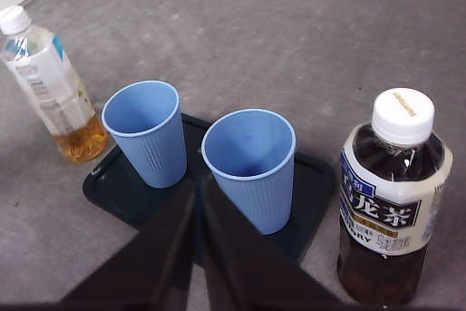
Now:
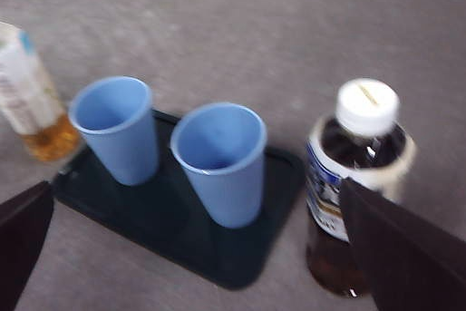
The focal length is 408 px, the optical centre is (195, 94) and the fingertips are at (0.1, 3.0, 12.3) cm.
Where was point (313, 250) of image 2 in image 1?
[344, 261]
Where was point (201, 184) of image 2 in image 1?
[231, 190]
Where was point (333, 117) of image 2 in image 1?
[368, 126]
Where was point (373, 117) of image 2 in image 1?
[410, 127]
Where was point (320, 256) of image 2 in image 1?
[351, 267]
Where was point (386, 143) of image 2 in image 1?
[422, 154]
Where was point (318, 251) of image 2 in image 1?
[350, 262]
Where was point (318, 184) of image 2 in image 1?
[352, 194]
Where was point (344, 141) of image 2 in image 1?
[380, 151]
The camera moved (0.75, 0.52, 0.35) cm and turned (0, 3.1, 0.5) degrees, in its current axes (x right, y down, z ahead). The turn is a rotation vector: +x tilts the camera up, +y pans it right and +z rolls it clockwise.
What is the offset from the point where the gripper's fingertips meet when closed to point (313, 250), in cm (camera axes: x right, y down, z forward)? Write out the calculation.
Same point in image 1: (344, 261)
Lens distortion: small
Without the rotation = (344, 261) rotated by (0, -3.1, -0.5) degrees = (321, 257)
Shift in x = 321 - 313 = 8 px, too small to triangulate
Depth ≈ 33.8 cm
Right of the camera = (x - centre x) * depth / focal length = (313 - 195) * 33.8 / 408 = 9.8 cm
Down from the camera = (y - centre y) * depth / focal length = (250 - 94) * 33.8 / 408 = 12.9 cm
From the fingertips = (right, down, depth) - fingertips = (9.8, 12.9, 33.8) - (0.1, 3.0, 12.3) = (9.7, 9.9, 21.5) cm
Would closing now pinch that exact spot? no
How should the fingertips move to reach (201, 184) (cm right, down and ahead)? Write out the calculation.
Same point in image 1: (231, 190)
Lens distortion: small
Without the rotation = (231, 190) rotated by (0, -3.1, -0.5) degrees = (210, 189)
Shift in x = 210 - 201 = 9 px, too small to triangulate
Depth ≈ 35.1 cm
Right of the camera = (x - centre x) * depth / focal length = (201 - 195) * 35.1 / 408 = 0.5 cm
Down from the camera = (y - centre y) * depth / focal length = (184 - 94) * 35.1 / 408 = 7.7 cm
From the fingertips = (right, down, depth) - fingertips = (0.5, 7.7, 35.1) - (0.1, 3.0, 12.3) = (0.4, 4.7, 22.8) cm
Would closing now pinch that exact spot? no
